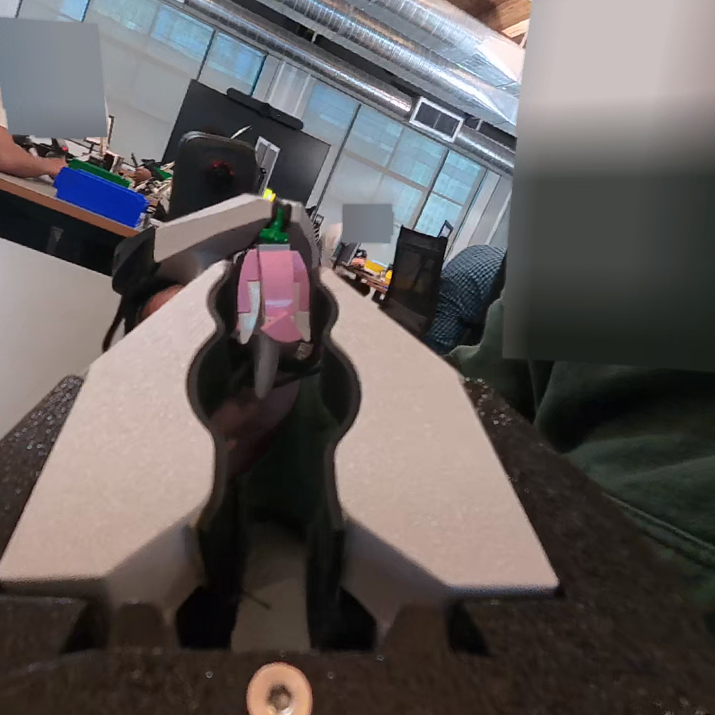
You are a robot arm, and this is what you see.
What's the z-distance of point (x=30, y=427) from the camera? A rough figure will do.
Approximately 8 cm.
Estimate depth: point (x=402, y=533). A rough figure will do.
Approximately 7 cm.
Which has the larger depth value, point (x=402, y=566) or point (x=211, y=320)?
Point (x=211, y=320).
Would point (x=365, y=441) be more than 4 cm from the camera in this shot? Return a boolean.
True
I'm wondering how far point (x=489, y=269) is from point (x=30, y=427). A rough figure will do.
Approximately 256 cm.
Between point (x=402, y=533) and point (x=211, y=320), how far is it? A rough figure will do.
Approximately 6 cm.
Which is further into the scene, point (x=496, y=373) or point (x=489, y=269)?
Point (x=489, y=269).
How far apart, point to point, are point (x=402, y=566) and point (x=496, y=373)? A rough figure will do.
Approximately 31 cm.
